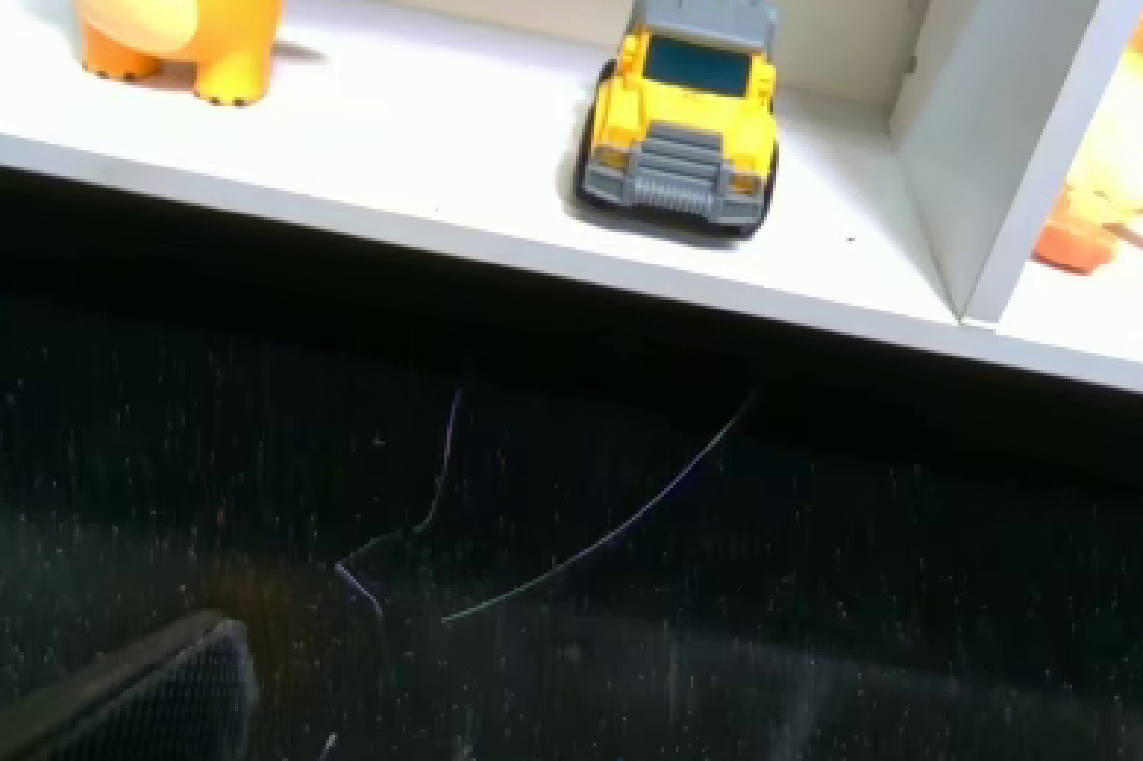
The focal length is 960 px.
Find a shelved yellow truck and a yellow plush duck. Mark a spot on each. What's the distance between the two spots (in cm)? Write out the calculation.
Shelved yellow truck: at (680, 148), depth ≈ 27.9 cm
Yellow plush duck: at (1135, 157), depth ≈ 34.4 cm
Offset across the image ≈ 16.8 cm
Depth offset = 34.4 - 27.9 = 6.5 cm
Distance = √(offset across the image² + depth offset²) = √(16.8² + 6.5²) = 18.0 cm
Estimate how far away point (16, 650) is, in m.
0.254
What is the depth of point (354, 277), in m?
0.434
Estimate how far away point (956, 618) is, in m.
0.333
